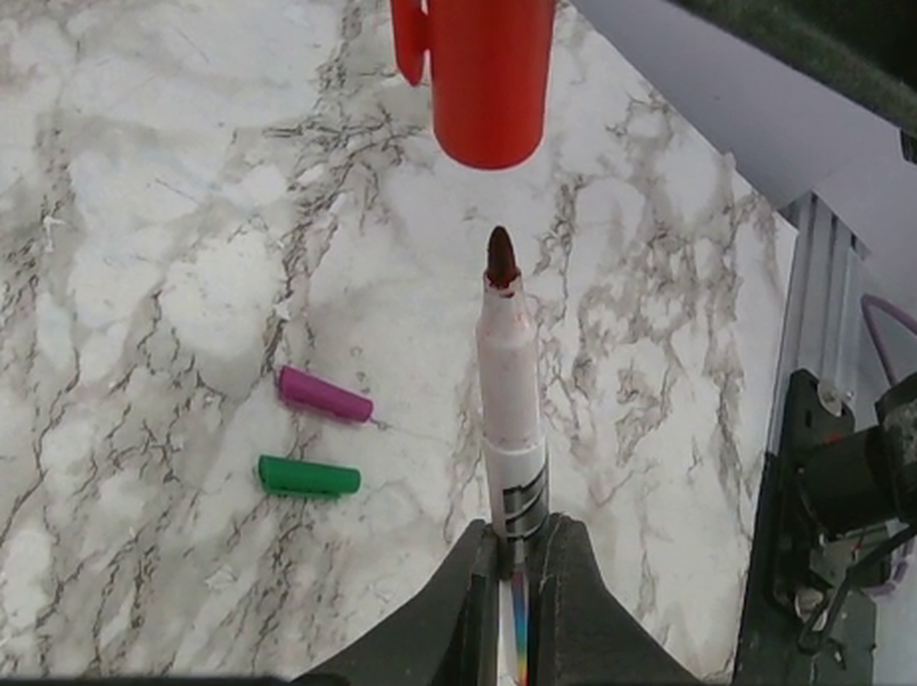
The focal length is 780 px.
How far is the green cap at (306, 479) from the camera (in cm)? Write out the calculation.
True size ≈ 4.2 cm
Opposite edges: (256, 473), (359, 487)
Size in pixels = √((359 − 256)² + (487 − 473)²) = 104 px
Depth = focal length × true size / size in pixels = 780 × 4.2 / 104 = 31.5 cm
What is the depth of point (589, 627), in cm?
9.3
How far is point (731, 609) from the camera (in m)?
0.465
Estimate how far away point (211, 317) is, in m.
0.324
